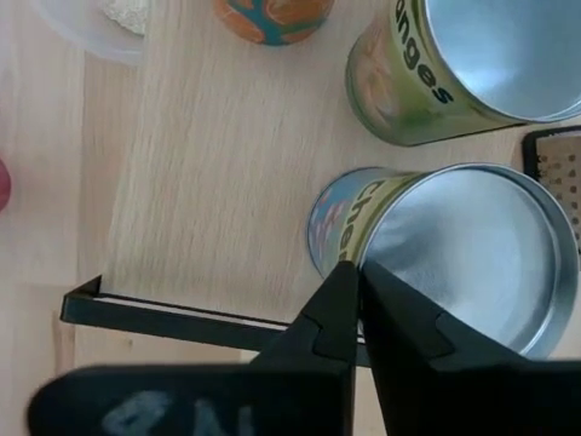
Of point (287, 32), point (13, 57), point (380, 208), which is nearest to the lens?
point (380, 208)

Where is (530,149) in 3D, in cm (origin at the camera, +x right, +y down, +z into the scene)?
(22.3, -6.3, 34.6)

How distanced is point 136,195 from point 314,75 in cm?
10.5

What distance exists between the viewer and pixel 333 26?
7.65 inches

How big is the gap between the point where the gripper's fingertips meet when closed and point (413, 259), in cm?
2.0

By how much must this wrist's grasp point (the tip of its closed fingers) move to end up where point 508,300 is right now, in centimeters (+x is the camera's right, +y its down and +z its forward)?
(5.0, 0.7, 0.9)

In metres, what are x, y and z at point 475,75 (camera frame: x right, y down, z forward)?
(0.050, -0.039, 0.103)

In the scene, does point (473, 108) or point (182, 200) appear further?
point (182, 200)

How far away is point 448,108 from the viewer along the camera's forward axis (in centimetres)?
11.8

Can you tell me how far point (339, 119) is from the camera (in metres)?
0.198

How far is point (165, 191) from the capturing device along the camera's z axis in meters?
0.194

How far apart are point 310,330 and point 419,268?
0.060 metres

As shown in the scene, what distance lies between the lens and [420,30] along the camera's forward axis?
0.105m

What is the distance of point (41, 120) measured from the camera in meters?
0.327

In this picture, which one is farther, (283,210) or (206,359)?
(206,359)

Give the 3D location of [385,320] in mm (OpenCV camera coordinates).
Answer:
(19, 21, 78)

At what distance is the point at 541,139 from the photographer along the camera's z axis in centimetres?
33.7

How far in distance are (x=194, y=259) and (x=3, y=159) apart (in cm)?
23.5

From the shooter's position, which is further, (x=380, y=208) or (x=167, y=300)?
(x=167, y=300)

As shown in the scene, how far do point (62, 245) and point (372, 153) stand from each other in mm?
275

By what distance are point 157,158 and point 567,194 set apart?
1.063ft

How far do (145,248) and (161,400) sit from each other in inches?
6.80

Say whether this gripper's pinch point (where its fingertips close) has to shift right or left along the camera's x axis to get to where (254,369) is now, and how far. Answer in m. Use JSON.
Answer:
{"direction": "left", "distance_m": 0.022}

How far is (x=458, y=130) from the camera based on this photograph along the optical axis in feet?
0.436

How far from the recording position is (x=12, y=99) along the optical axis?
324 millimetres

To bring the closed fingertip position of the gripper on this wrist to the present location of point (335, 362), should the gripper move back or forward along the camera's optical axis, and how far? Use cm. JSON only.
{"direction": "back", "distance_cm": 5.2}

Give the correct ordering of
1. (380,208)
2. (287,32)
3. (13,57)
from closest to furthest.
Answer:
(380,208) < (287,32) < (13,57)
